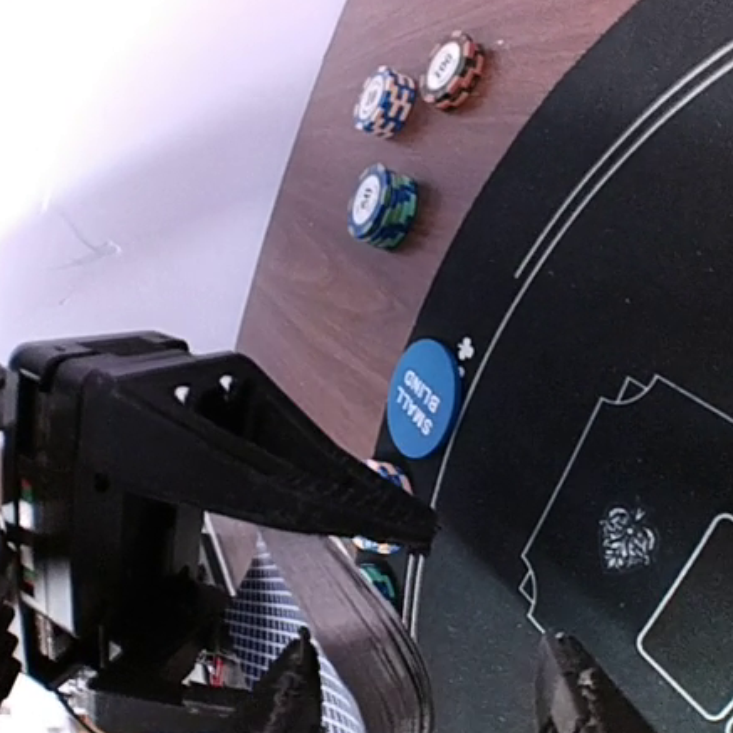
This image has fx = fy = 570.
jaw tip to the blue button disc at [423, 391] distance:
14.5 centimetres
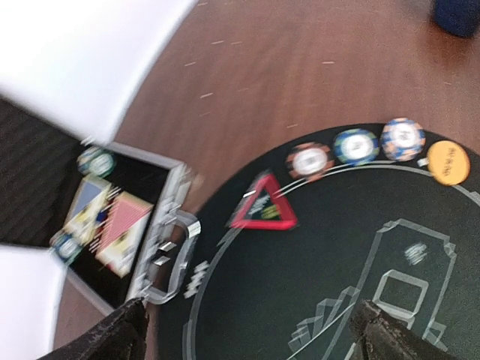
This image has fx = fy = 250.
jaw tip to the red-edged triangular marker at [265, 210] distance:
17.1 centimetres
